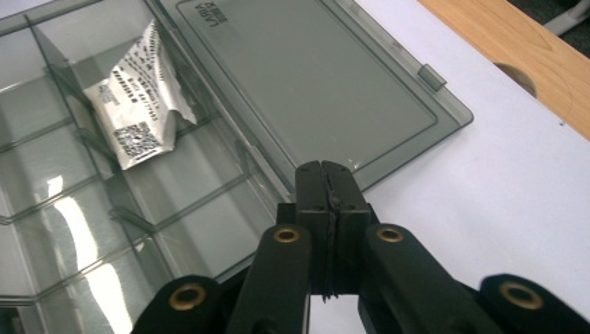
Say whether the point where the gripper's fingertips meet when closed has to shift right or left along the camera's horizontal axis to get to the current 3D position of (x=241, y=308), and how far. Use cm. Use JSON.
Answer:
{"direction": "left", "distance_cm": 1.8}

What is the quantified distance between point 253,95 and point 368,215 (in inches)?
5.97

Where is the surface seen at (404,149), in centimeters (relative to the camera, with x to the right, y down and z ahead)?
(7.1, -1.1, 19.7)

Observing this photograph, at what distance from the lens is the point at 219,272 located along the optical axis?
160 millimetres

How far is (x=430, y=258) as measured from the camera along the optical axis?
62 millimetres

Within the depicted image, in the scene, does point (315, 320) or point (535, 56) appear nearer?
point (315, 320)

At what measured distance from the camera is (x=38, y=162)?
0.597ft

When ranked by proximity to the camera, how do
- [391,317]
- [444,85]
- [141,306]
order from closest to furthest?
[391,317]
[141,306]
[444,85]

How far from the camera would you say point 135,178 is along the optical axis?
0.587 feet

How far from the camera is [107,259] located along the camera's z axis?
0.161m

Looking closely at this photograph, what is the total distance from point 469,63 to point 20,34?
0.991 feet

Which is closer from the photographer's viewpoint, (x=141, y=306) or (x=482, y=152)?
(x=141, y=306)

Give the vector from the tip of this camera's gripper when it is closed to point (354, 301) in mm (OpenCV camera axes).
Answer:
(23, 65, 48)

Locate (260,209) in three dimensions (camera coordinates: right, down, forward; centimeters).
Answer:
(-1.9, 2.4, 17.4)

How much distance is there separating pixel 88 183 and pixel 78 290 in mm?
60

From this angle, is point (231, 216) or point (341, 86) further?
point (341, 86)

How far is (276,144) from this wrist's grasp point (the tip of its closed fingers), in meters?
0.086

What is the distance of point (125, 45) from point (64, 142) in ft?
0.276

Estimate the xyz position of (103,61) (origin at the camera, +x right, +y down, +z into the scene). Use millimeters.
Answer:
(-137, -76, 216)

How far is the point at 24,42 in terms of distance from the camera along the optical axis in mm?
187

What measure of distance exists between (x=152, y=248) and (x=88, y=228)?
0.128 feet

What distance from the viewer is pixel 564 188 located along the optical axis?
190 mm

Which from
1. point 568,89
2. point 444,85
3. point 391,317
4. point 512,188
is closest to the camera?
point 391,317

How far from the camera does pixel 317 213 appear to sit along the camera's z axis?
0.253 feet

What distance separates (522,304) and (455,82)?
0.204 m

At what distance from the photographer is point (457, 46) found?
0.769 ft

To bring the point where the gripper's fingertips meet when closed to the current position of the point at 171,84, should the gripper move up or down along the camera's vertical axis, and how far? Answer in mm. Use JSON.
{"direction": "up", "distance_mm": 52}
